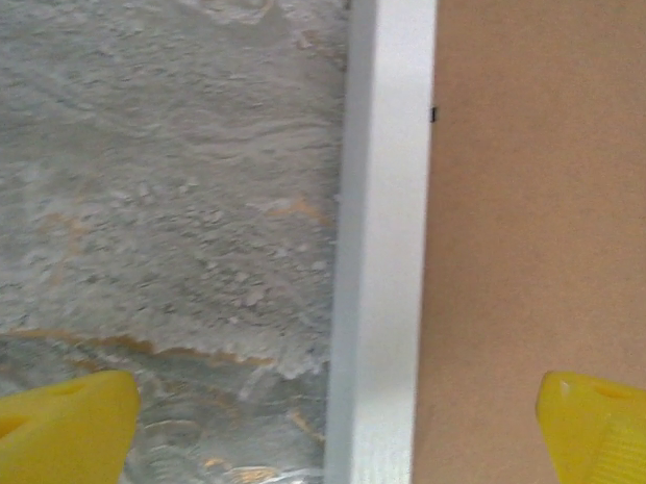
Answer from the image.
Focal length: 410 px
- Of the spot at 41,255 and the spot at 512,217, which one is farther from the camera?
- The spot at 512,217
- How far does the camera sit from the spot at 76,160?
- 5 inches
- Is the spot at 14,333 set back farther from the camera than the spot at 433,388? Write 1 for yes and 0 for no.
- 0
